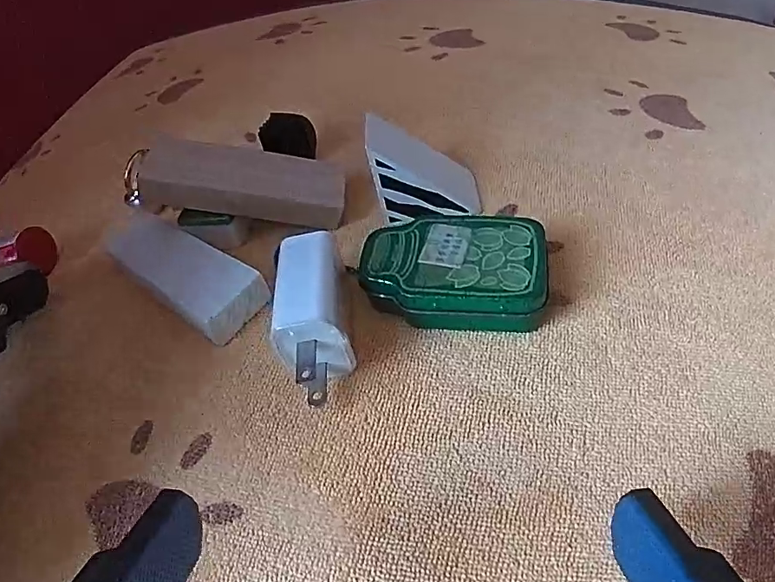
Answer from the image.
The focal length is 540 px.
Quick one: the tan block or the green tin, which is farther out from the camera? Use a full sentence. Answer: Given the green tin and the tan block, the farther one from the lens is the tan block.
I'd like to know the width of the charger. Use a full sentence. Answer: The estimated width of the charger is 0.023 m.
What distance separates the charger located at (308, 296) from the tan block located at (243, 183)? Use a full sentence. Answer: Measured point to point, the charger and the tan block are 0.078 m apart.
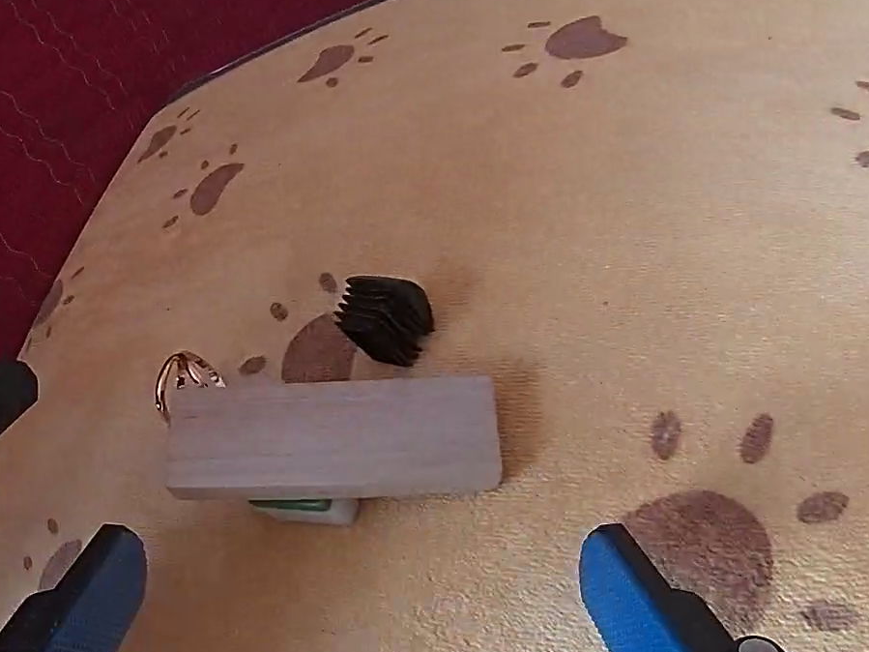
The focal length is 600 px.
I'd like to know the width of the wooden block. Use a full sentence. Answer: The estimated width of the wooden block is 0.031 m.
What distance separates the paw-print tabletop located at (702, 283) from the wooden block located at (334, 436)? Use a full sentence. Answer: Measured point to point, the paw-print tabletop and the wooden block are 0.116 m apart.
